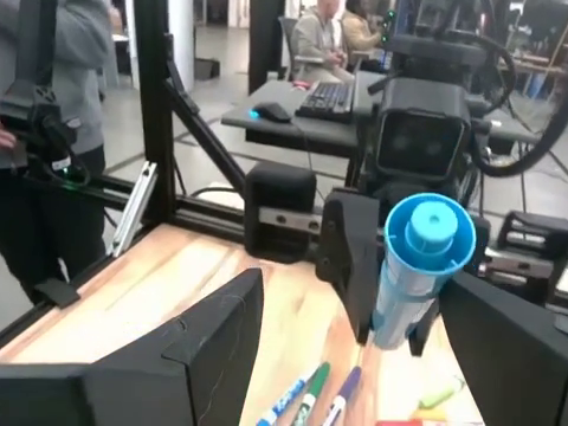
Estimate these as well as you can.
The green marker @ (321, 374) — depth? No need to be exact. Don't use digits. Forty-two centimetres
In the wrist camera's image, what's the vertical gap between the green marker @ (321, 374) and the gripper's pointing direction? No need to be exact. Don't use digits. Twenty-six centimetres down
